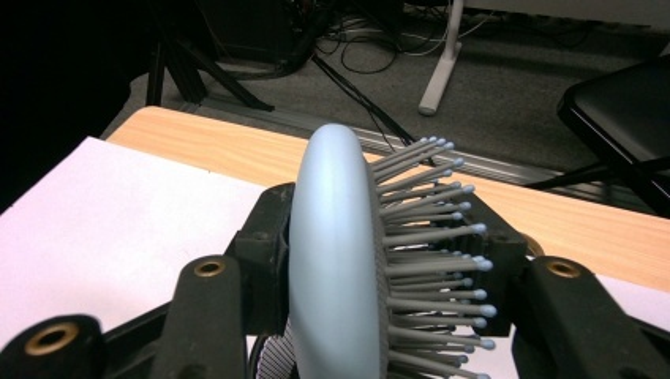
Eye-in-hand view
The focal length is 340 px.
**Give the depth of pixel [440, 60] relative to the camera. Measure in centimetres. A rough figure will do. Return JSON.**
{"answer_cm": 152}

**what depth is pixel [561, 112] at
Measure in centimetres. A rough figure will do. Return JSON.**
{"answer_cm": 78}

**What's the spatial distance between pixel [561, 112] and pixel [514, 73], in centimetres? A rough figure will do. Return JSON.**
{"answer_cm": 82}

